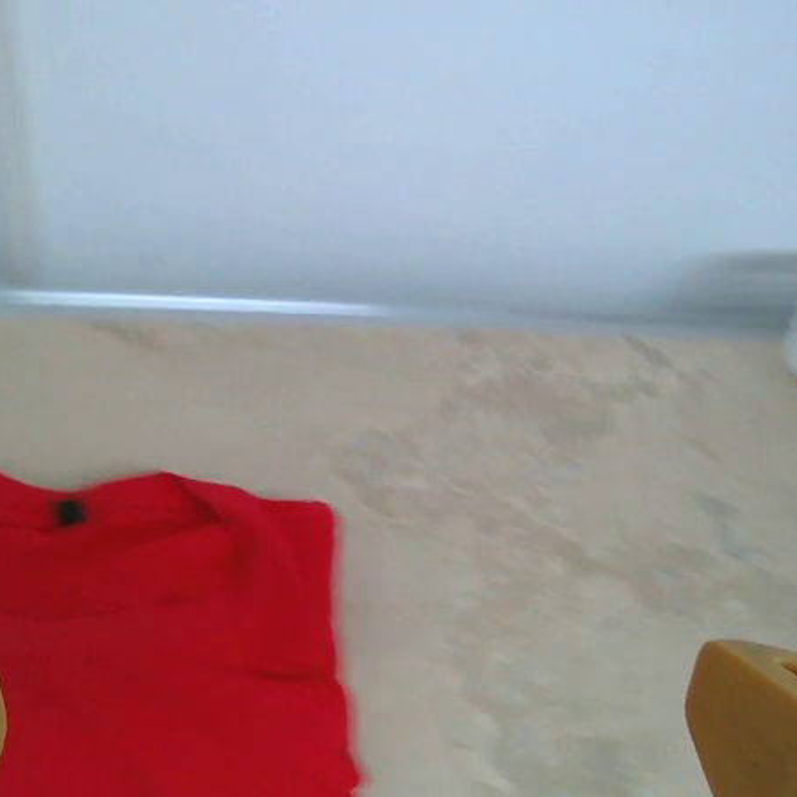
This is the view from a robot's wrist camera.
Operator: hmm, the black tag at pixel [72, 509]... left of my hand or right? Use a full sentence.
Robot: Relative to the end effector, the black tag at pixel [72, 509] falls on the left.
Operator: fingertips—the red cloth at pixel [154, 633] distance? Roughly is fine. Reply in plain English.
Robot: Straight-line range from the fingertips to the red cloth at pixel [154, 633]: 26 centimeters.
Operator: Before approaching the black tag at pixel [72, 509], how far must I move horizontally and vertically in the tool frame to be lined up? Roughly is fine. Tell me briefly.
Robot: You'd move 14 centimeters left and 13 centimeters down.
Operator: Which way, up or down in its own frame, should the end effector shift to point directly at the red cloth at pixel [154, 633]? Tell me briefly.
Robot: You'd move down.
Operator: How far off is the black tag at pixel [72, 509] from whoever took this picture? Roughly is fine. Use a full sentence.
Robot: From the viewpoint of this photo, the black tag at pixel [72, 509] is 36 centimeters away.
